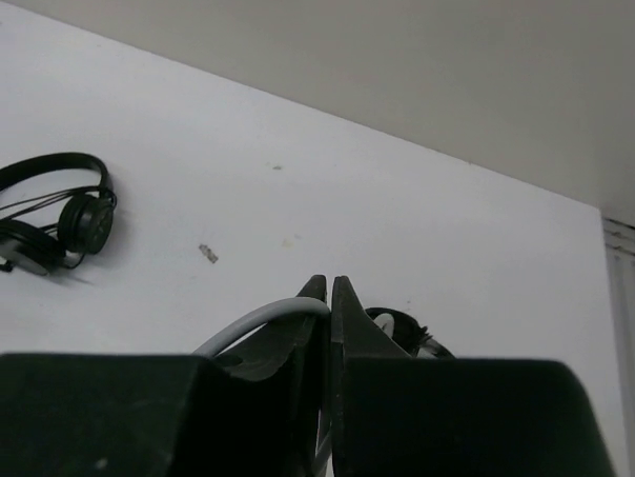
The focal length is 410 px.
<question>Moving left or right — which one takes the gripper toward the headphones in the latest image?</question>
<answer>left</answer>
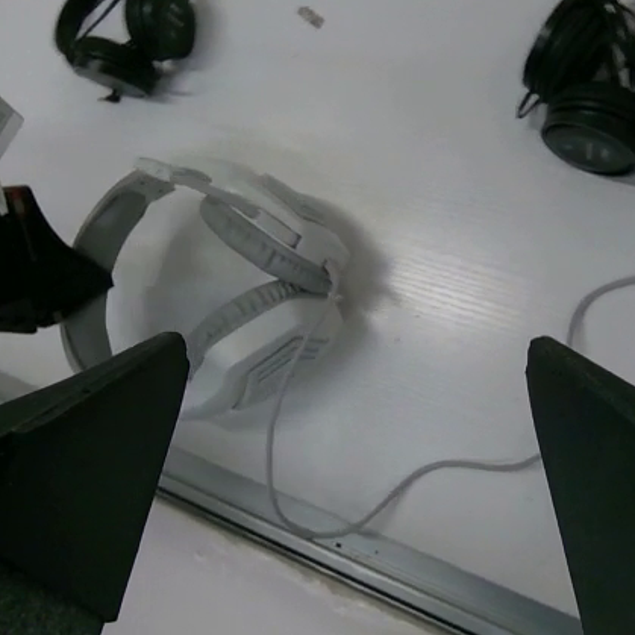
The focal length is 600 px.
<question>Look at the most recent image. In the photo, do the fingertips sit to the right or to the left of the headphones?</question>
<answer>left</answer>
